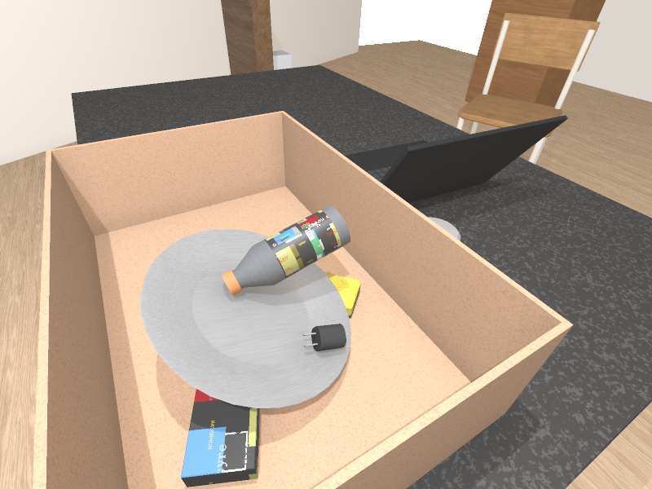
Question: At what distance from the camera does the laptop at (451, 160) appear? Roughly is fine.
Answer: 62 cm

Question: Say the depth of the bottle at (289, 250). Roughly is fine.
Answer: 43 cm

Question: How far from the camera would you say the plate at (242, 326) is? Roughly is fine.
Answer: 42 cm

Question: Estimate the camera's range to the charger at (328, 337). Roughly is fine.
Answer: 42 cm

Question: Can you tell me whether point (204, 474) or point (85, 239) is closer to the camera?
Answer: Point (204, 474)

